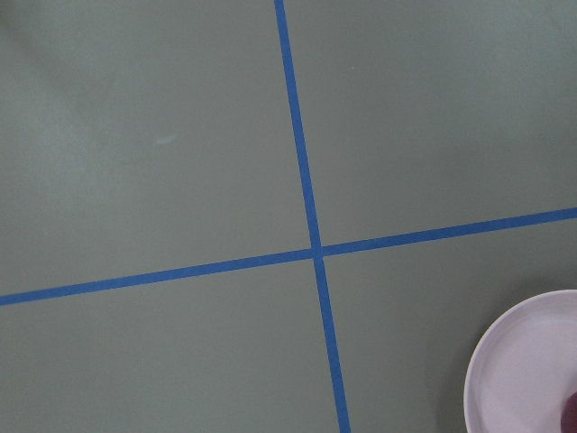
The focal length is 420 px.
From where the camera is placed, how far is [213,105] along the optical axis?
0.465 m

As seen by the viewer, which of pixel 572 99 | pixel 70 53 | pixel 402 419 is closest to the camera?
pixel 402 419

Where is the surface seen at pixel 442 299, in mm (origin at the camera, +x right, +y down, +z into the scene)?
(149, 78, 407)

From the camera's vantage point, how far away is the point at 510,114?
43.5 cm

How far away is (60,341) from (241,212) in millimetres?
228

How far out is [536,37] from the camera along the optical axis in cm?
44.8

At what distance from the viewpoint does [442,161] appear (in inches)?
17.00

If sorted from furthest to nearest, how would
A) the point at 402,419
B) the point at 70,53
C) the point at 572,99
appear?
the point at 70,53
the point at 572,99
the point at 402,419

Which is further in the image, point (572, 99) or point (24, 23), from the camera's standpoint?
point (24, 23)

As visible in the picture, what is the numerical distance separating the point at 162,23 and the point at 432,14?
30.8 cm

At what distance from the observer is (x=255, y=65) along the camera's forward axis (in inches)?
18.49

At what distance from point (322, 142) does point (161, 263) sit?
21.2 cm

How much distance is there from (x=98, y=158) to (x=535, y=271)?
46.9 cm

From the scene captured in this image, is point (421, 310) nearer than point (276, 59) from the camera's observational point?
Yes

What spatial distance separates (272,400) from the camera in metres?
0.403

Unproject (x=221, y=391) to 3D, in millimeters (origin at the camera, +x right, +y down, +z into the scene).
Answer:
(-66, 169, 408)

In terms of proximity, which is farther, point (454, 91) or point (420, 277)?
point (454, 91)

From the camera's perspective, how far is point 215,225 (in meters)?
0.440

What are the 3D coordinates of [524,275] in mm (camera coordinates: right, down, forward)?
(228, 55, 404)

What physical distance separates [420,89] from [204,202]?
0.856 feet

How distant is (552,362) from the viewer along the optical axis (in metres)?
0.381

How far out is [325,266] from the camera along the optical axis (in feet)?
1.385

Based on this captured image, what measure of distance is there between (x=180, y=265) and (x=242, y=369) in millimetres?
122
